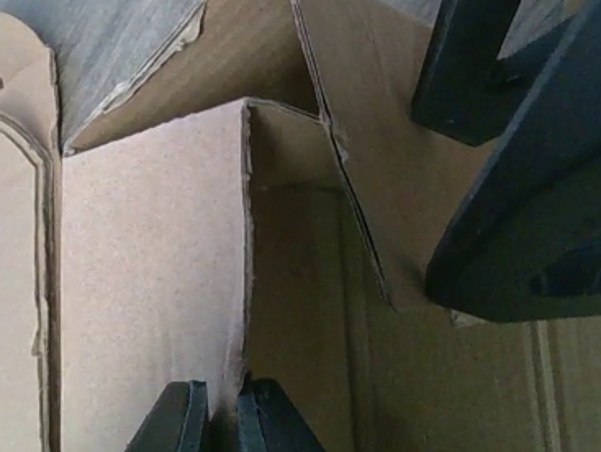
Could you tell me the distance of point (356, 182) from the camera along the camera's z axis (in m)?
0.099

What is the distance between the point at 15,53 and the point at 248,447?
0.982 ft

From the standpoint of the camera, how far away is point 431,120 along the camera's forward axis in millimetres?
120

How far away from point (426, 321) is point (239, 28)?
0.106 metres

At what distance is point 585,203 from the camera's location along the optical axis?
0.216 feet

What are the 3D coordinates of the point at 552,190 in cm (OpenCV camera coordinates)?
(2.4, -0.4, 6.6)

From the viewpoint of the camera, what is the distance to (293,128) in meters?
0.099

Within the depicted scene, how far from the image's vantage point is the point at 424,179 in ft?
0.385

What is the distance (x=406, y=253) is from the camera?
0.105 metres

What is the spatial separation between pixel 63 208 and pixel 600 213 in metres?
0.096

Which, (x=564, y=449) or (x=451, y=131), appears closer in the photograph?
(x=451, y=131)

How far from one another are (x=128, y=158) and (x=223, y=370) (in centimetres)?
4.2

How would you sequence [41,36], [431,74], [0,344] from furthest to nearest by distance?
[41,36] → [0,344] → [431,74]

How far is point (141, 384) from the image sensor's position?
10.4 centimetres

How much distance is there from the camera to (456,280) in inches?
3.71

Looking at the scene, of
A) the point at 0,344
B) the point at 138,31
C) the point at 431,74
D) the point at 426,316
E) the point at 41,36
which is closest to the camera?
the point at 431,74

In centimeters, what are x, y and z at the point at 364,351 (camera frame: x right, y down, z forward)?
(1.8, 3.7, 19.8)

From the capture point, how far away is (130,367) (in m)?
0.107

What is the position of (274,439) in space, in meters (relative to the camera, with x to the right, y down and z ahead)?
(-0.003, 0.024, 0.074)

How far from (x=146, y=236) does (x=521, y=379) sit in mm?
114

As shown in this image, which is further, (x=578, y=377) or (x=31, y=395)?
(x=31, y=395)

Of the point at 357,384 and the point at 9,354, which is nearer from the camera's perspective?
the point at 357,384

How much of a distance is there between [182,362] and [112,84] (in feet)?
0.704
